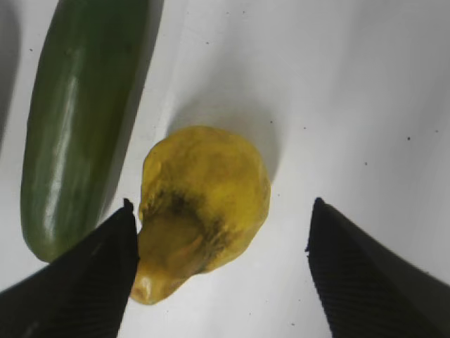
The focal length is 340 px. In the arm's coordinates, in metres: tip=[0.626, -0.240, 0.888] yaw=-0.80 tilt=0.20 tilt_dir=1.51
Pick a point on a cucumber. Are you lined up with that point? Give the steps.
Cucumber: at (93, 48)
Spot straight below the gripper: (233, 187)
Gap right in the image ≈ -0.068 m
Gap up in the image ≈ 0.061 m
Image right, in the arm's axes = (cos(yaw), sin(yaw)) = (cos(-0.80), sin(-0.80)) = (0.697, -0.717)
Image up, in the arm's axes = (-sin(yaw), cos(yaw)) = (0.717, 0.697)
Move = gap right × image right + gap up × image up = -0.068 × (0.697, -0.717) + 0.061 × (0.717, 0.697) = (-0.004, 0.091) m
New position = tip + move = (0.626, -0.240) + (-0.004, 0.091) = (0.622, -0.149) m
Distance to move = √((-0.004)² + 0.091²) = 0.091 m
Lined up (within 0.02 m)? 0.091 ≥ 0.02, so no
